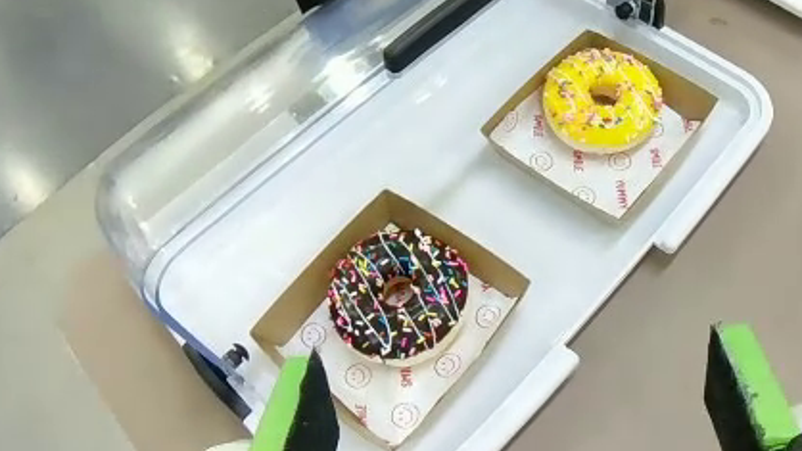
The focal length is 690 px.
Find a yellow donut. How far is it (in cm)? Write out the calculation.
Location: (601, 94)
Edge pixels: (543, 100), (662, 100)
Size in the image = 662 - 543 = 119 px
Actual size ≈ 9.3 cm
Depth = focal length × actual size / size in the image = 690 × 9.3 / 119 = 53.9 cm
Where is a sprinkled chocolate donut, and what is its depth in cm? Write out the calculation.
Location: (398, 296)
Edge pixels: (349, 342), (445, 246)
Size in the image = √((445 - 349)² + (342 - 246)²) = 136 px
Actual size ≈ 8.9 cm
Depth = focal length × actual size / size in the image = 690 × 8.9 / 136 = 45.2 cm
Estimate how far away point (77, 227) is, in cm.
157.5
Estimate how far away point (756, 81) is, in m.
0.546
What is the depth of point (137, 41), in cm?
200.3
